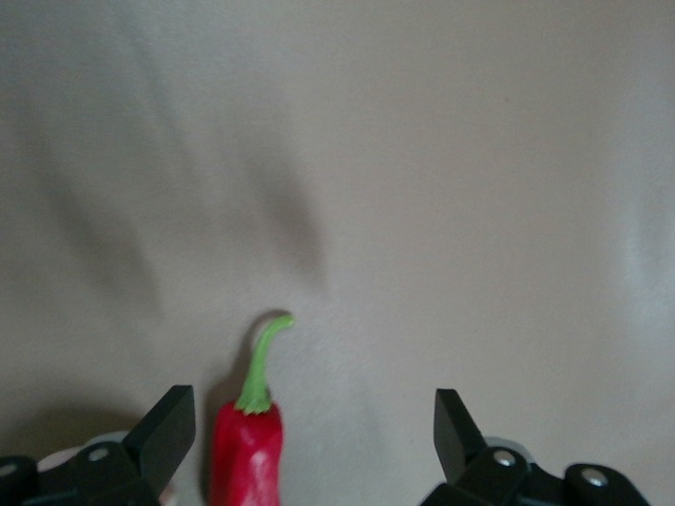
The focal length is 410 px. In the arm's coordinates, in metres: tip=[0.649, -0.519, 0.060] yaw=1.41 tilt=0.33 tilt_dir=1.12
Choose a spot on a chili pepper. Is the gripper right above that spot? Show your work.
Chili pepper: pixel (246, 455)
Where the gripper would land: (284, 350)
Offset right in the picture ≈ -0.027 m
Offset up in the picture ≈ -0.036 m
Picture right, in the arm's axes = (cos(yaw), sin(yaw)) = (cos(1.41), sin(1.41)) = (0.160, 0.987)
Picture up, in the arm's axes = (-sin(yaw), cos(yaw)) = (-0.987, 0.160)
Move = offset right × picture right + offset up × picture up = -0.027 × (0.160, 0.987) + (-0.036) × (-0.987, 0.160) = (0.031, -0.032) m
New position = tip + move = (0.649, -0.519) + (0.031, -0.032) = (0.680, -0.551) m
Distance to move = √(0.031² + (-0.032)²) = 0.045 m
Lined up (within 0.02 m)? 0.045 ≥ 0.02, so no
